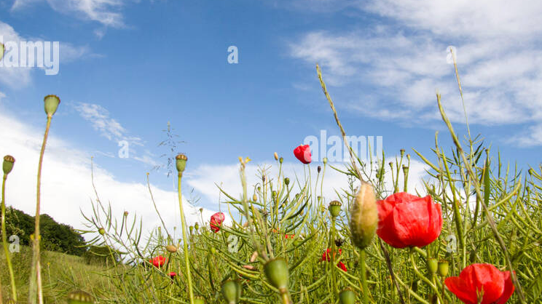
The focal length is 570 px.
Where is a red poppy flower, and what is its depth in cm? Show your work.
Location: (481, 285)
Endpoints: (446, 284), (513, 287)
Apparent size = √((513 - 446)² + (287 - 284)²) = 67 px
True size ≈ 5.5 cm
Distance from the camera = focal length · true size / apparent size = 570 · 5.5 / 67 = 46.8 cm
